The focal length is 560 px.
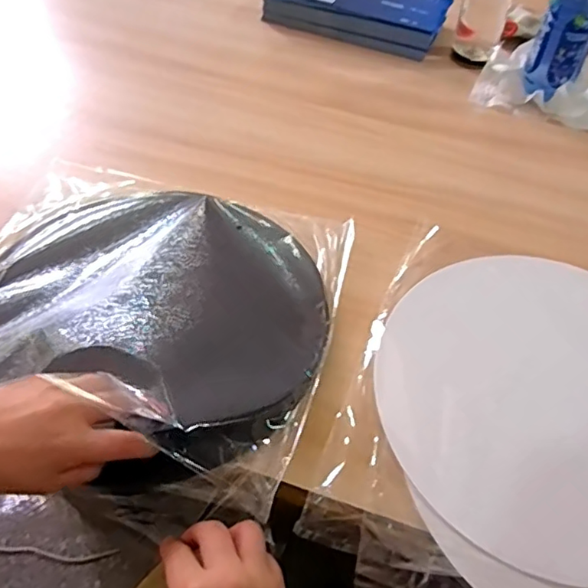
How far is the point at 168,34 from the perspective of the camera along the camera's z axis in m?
0.831

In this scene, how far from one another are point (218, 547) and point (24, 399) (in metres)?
0.154

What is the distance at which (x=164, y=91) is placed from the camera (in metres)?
0.733

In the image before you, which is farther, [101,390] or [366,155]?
[366,155]

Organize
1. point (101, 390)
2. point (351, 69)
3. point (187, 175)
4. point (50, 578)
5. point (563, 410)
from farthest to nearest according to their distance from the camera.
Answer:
point (50, 578) > point (351, 69) > point (187, 175) > point (563, 410) > point (101, 390)

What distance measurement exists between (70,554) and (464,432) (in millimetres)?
958

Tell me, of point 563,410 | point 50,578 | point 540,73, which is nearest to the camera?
point 563,410

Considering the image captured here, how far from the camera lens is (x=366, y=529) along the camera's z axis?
0.397 metres

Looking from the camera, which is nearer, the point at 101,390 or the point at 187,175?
the point at 101,390

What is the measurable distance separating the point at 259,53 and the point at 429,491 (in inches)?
25.97

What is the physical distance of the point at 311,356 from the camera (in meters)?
0.469

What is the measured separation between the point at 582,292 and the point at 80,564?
104.1 cm

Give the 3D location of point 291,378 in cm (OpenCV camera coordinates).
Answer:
(-0.1, 6.7, 44.5)

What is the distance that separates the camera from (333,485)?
0.411 m

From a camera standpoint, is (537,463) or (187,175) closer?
(537,463)

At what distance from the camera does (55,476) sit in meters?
0.364

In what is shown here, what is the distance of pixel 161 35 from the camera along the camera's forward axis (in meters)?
0.832

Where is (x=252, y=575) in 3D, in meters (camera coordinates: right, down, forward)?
(-0.025, 0.171, 0.342)

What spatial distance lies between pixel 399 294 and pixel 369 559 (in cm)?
24.2

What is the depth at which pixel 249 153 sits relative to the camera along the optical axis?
0.682 metres

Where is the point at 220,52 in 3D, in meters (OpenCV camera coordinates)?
(-0.104, -0.347, 0.811)

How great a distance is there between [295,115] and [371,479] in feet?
1.621

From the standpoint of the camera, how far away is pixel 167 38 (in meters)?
0.827
